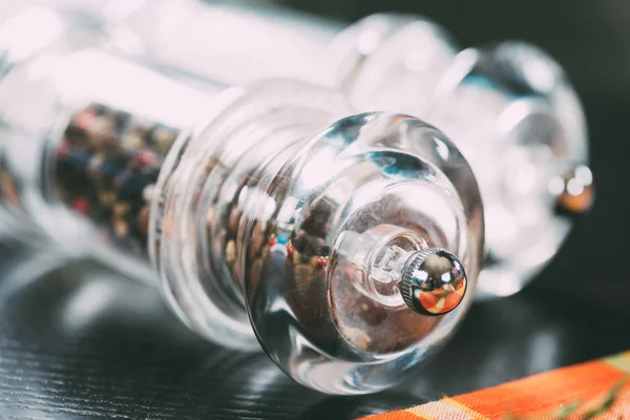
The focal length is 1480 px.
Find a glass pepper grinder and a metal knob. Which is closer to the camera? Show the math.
Glass pepper grinder: pixel (486, 128), depth ≈ 33.2 cm
Metal knob: pixel (434, 281), depth ≈ 24.5 cm
Compare the depths: 24.5 < 33.2
Closer to the camera: metal knob
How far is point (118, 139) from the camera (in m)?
0.308
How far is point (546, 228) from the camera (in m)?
0.337
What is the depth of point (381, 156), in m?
0.260
